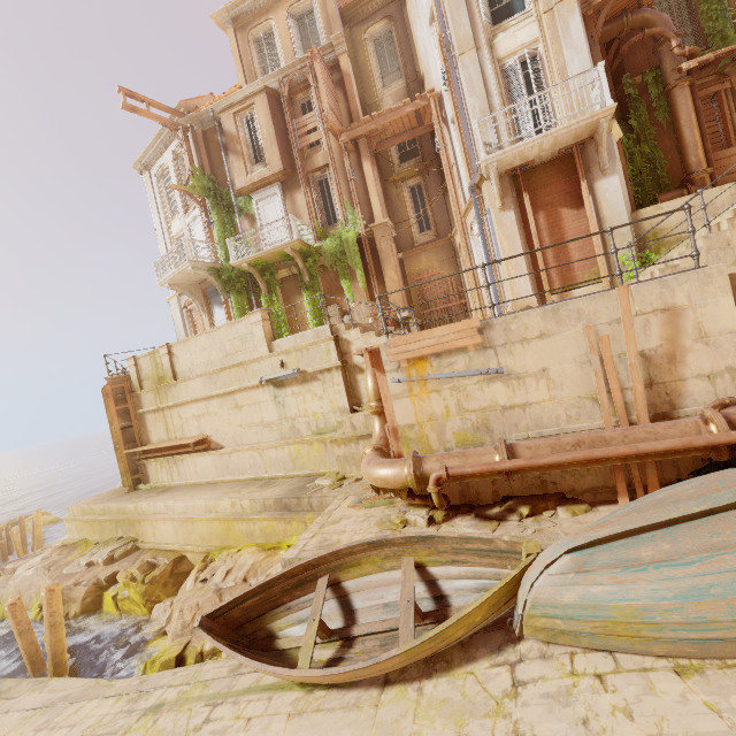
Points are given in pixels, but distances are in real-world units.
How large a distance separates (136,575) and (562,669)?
12525 mm

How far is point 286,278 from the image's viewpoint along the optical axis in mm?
18328

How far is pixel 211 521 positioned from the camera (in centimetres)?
1143

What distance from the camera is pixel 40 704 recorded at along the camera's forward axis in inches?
302

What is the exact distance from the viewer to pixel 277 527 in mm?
10164

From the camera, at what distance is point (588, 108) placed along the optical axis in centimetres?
1041

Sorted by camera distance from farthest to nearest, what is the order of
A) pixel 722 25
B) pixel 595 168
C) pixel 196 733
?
pixel 722 25, pixel 595 168, pixel 196 733

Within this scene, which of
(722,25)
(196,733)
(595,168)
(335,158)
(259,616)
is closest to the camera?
(196,733)

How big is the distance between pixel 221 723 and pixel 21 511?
164 ft

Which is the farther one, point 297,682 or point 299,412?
point 299,412

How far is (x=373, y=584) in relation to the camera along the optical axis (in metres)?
5.97

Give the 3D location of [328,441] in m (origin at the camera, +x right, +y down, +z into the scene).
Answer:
(-1.23, 2.26, 11.39)

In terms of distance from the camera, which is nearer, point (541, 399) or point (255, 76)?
point (541, 399)

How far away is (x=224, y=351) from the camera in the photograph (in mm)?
13516

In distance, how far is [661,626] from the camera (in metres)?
3.47

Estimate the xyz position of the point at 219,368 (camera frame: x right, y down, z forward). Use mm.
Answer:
(-5470, 21, 13516)

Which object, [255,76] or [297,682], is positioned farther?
[255,76]

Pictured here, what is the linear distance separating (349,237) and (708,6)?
13.7 m

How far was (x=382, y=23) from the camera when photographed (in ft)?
58.4

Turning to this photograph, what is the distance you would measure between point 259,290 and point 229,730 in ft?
55.5

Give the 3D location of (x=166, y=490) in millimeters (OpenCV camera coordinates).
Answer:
(-7978, 4841, 14547)

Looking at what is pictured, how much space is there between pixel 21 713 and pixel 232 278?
16.0 meters

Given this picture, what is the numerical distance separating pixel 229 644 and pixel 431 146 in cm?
1942
